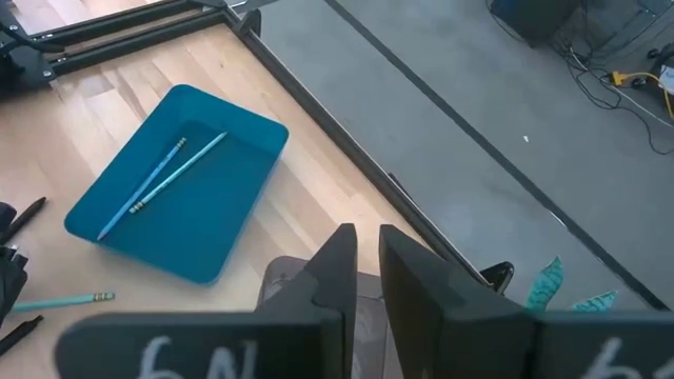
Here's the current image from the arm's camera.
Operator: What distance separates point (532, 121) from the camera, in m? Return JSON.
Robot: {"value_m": 2.12}
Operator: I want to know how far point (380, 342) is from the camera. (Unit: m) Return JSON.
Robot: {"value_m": 0.47}
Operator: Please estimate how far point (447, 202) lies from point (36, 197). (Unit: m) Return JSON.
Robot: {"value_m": 1.56}
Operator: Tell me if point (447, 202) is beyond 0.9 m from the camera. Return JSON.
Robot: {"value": true}
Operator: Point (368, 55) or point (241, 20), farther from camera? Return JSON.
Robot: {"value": "point (368, 55)"}
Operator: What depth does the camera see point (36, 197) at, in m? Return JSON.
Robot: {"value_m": 0.45}
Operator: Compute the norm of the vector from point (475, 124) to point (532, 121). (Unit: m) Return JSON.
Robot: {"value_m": 0.44}
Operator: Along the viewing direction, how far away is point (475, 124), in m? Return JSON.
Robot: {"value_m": 1.98}
